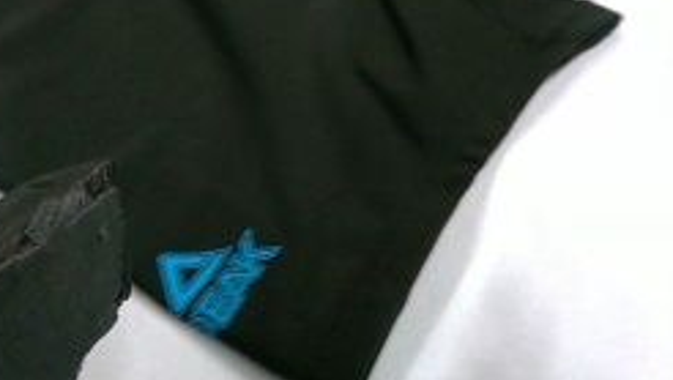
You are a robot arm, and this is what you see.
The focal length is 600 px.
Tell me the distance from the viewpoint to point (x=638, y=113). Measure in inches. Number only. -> 8.4
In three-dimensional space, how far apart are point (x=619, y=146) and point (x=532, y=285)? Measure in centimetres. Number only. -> 6.9
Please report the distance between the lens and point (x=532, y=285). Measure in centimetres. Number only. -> 17.2
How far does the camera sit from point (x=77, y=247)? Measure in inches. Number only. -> 3.2
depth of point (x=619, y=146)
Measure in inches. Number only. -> 8.1
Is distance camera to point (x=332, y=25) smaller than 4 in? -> nope
